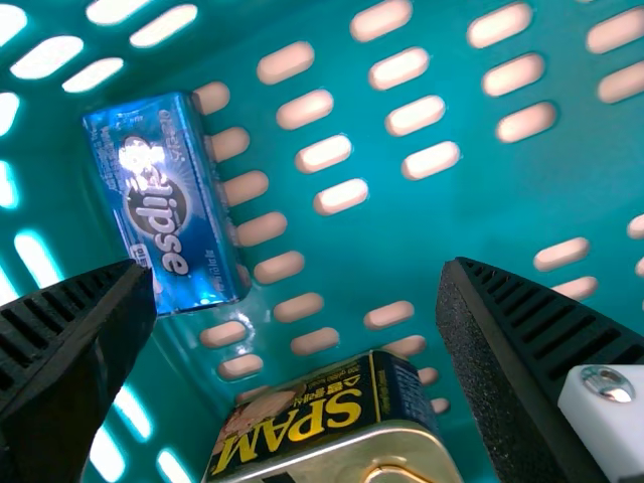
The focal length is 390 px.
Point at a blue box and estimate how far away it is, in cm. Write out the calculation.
Pixel: (166, 198)
Endpoints: (136, 101), (201, 308)
Apparent size = sqrt((201 - 136)^2 + (308 - 101)^2) = 217 px
Real size: about 7.6 cm
Depth = focal length * real size / apparent size = 390 * 7.6 / 217 = 13.7 cm
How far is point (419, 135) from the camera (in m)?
0.146
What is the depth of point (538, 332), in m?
0.084
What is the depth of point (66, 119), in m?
0.141
